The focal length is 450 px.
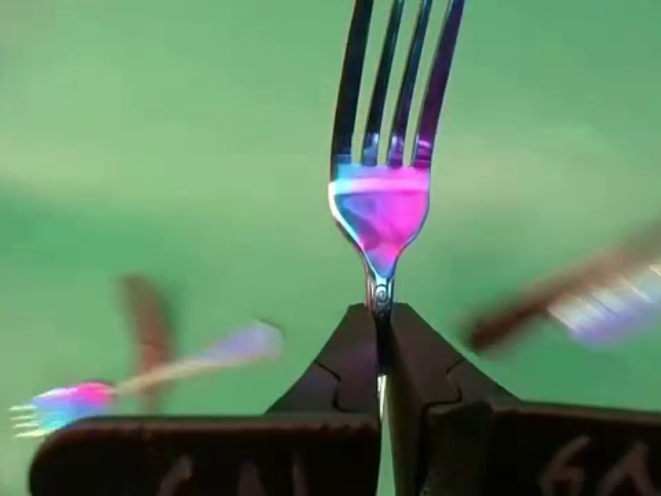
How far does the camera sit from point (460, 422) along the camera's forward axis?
0.054 meters

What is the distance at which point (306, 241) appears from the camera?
0.241 meters

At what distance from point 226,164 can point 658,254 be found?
0.218 meters

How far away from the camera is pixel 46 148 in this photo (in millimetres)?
324

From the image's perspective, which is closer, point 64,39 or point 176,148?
point 176,148

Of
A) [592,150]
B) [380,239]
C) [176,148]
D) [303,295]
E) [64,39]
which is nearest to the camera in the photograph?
[380,239]

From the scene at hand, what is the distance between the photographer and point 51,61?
329 mm

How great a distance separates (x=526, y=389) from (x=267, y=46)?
0.226 metres

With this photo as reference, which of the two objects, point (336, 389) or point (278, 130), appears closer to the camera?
point (336, 389)

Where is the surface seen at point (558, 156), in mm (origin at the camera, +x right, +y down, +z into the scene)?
(101, -41, 198)

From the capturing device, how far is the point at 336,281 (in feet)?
0.763

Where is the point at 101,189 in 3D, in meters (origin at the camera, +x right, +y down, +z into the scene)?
(-0.156, -0.040, 0.301)

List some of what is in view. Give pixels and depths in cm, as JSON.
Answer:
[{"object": "blue-iridescent fork", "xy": [382, 193], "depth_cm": 10.9}]

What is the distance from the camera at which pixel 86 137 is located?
0.310 meters

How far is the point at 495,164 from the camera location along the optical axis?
208mm

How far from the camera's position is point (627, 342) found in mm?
183

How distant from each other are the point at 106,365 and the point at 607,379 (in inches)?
11.08

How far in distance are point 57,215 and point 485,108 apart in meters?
0.291
